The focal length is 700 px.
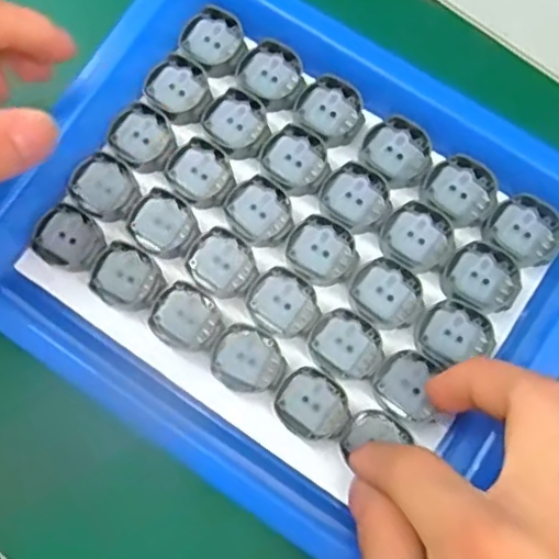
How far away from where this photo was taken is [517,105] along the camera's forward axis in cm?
33.2

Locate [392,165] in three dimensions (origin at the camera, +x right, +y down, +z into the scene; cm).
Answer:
(4.6, -4.7, 28.7)

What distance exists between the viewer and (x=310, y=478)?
26.8 centimetres

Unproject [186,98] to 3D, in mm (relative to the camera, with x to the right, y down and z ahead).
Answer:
(-40, -77, 296)

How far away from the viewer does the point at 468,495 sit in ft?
0.646

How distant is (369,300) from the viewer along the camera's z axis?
10.90 inches

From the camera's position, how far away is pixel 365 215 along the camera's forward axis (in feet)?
0.935

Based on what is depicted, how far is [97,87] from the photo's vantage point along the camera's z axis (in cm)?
28.4

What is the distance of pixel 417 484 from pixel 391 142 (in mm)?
141

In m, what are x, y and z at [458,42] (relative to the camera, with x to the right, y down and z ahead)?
(0.084, -0.111, 0.325)

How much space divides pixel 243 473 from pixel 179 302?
0.071 m

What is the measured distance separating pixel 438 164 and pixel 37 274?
0.565ft

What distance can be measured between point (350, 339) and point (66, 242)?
0.122 m

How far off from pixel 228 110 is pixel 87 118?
0.058 meters

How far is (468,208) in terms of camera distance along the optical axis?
282 mm

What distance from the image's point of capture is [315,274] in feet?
0.922

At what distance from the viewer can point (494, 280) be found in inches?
10.88
